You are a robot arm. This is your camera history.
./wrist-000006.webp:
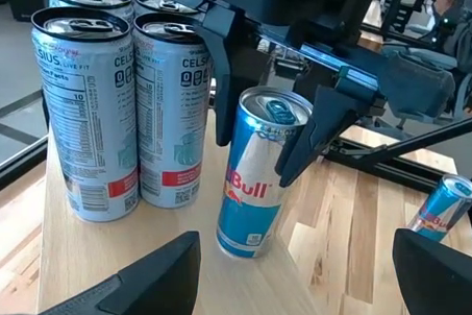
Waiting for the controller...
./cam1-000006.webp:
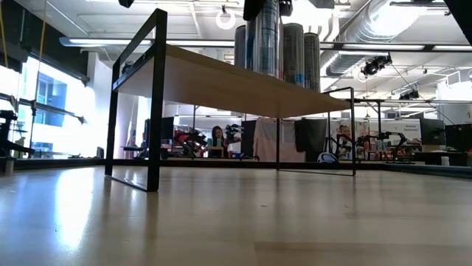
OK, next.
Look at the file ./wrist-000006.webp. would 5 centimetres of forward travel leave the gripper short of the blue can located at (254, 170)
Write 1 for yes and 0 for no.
1
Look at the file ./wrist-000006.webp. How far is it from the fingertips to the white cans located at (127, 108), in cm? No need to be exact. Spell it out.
seventeen centimetres
